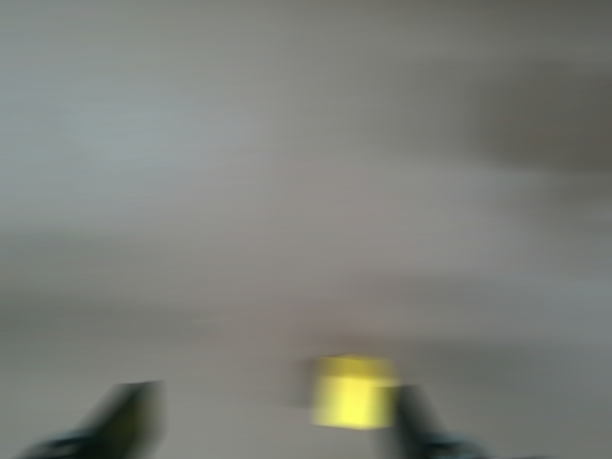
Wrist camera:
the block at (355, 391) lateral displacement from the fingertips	right by 6.4 cm
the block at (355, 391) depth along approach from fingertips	19.0 cm
